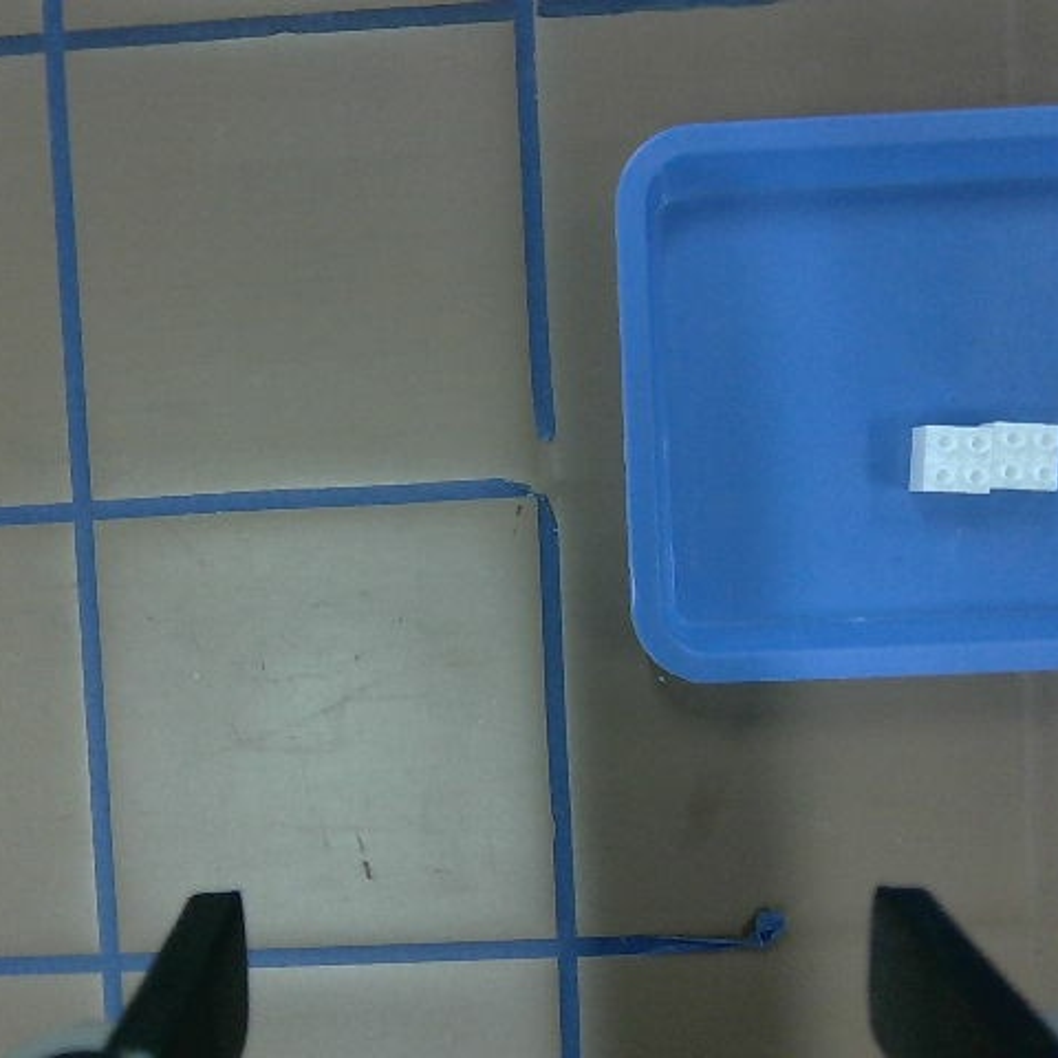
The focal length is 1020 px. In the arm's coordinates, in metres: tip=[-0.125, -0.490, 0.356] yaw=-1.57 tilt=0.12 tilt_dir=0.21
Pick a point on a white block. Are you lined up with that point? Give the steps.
White block: pixel (951, 457)
Going straight down, the gripper lands at: (533, 646)
Offset right in the picture ≈ 0.204 m
Offset up in the picture ≈ 0.091 m
Picture right, in the arm's axes = (cos(yaw), sin(yaw)) = (cos(-1.57), sin(-1.57)) = (0.001, -1.000)
Picture up, in the arm's axes = (-sin(yaw), cos(yaw)) = (1.000, 0.001)
Move = offset right * picture right + offset up * picture up = 0.204 * (0.001, -1.000) + 0.091 * (1.000, 0.001) = (0.091, -0.204) m
New position = tip + move = (-0.125, -0.490) + (0.091, -0.204) = (-0.034, -0.694) m
Length of the move = sqrt(0.091^2 + (-0.204)^2) = 0.223 m
Lined up (within 0.02 m)? 0.223 >= 0.02, so no
